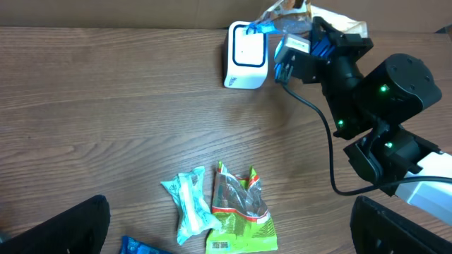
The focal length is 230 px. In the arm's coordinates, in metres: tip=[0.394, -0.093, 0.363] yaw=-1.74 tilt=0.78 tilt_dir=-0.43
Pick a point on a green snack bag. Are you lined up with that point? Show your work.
Green snack bag: pixel (245, 236)
Going straight down, the gripper lands at: (177, 199)
Offset right in the picture ≈ 0.130 m
Offset up in the picture ≈ -0.065 m
Picture right, in the arm's axes = (cos(yaw), sin(yaw)) = (cos(-1.74), sin(-1.74)) = (-0.168, -0.986)
Picture up, in the arm's axes = (-sin(yaw), cos(yaw)) = (0.986, -0.168)
Move = offset right * picture right + offset up * picture up = 0.130 * (-0.168, -0.986) + (-0.065) * (0.986, -0.168) = (-0.086, -0.117) m
Goal = tip + move = (0.394, -0.093) + (-0.086, -0.117) = (0.308, -0.210) m
Length of the move = sqrt((-0.086)^2 + (-0.117)^2) = 0.145 m
Lined up (within 0.02 m)? 0.145 >= 0.02, so no
